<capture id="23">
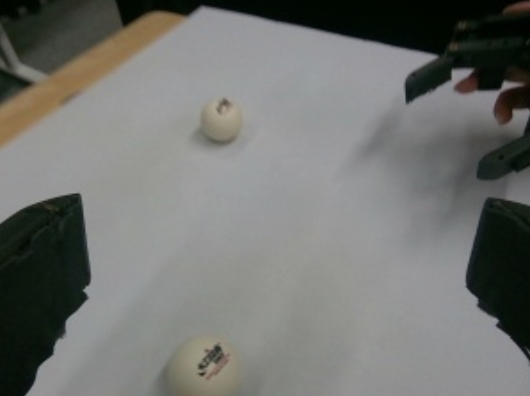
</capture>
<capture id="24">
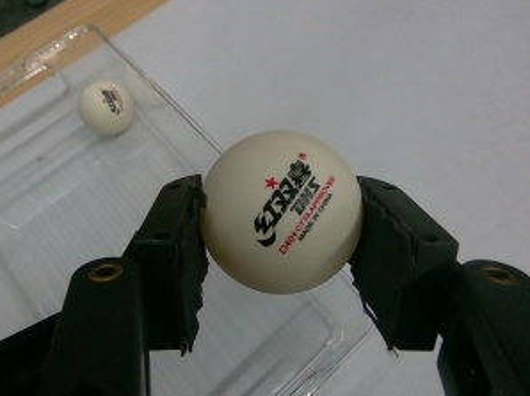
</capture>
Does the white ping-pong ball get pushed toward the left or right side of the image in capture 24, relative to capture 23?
left
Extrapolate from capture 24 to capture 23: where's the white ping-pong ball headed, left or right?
right
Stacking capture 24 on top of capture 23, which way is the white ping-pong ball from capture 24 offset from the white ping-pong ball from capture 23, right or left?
left
